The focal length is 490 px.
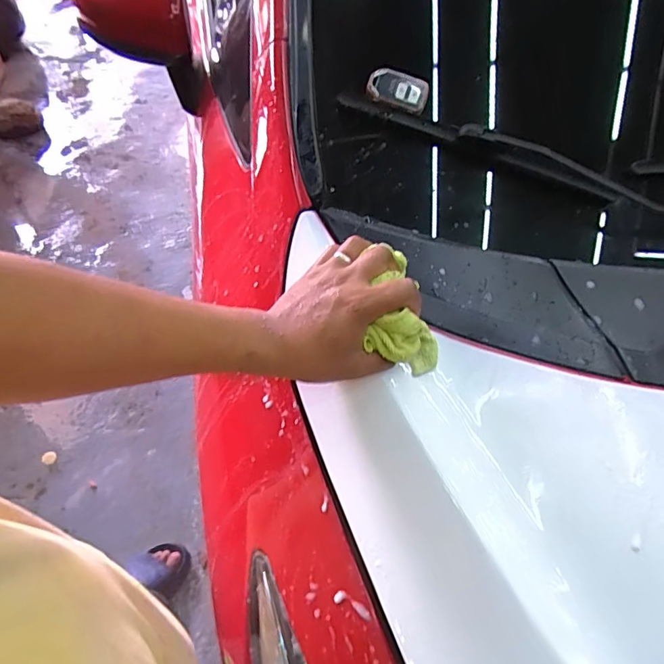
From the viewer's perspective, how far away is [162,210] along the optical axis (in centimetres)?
205.7

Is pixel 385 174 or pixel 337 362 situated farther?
pixel 385 174

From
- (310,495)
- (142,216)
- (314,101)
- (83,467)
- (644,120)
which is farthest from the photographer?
(644,120)

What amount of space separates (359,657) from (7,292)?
1.310 ft

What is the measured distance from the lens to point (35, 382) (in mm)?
316

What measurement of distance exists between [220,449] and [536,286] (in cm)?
39.1

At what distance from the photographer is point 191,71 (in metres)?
0.881

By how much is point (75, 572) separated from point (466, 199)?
0.514 meters

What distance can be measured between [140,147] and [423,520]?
2.390m

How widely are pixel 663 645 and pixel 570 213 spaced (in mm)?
441

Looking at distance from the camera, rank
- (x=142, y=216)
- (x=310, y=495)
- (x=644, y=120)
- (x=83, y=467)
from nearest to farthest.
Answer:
(x=310, y=495) → (x=83, y=467) → (x=142, y=216) → (x=644, y=120)

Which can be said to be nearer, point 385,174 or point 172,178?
point 385,174

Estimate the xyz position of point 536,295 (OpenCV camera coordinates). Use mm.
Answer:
(205, -36, 488)

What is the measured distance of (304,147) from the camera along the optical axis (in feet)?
1.718

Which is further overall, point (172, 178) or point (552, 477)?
point (172, 178)

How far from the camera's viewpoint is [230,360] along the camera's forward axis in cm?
38.0

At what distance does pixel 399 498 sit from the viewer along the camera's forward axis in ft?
1.400

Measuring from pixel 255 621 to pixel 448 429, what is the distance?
0.277m

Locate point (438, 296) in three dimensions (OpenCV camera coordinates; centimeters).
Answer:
(10.5, -3.5, 48.1)

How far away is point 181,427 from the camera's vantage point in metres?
1.444

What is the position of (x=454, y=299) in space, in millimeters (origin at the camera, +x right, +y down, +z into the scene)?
(121, -32, 481)

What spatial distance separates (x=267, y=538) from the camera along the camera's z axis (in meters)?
0.490

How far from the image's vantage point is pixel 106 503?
1299mm
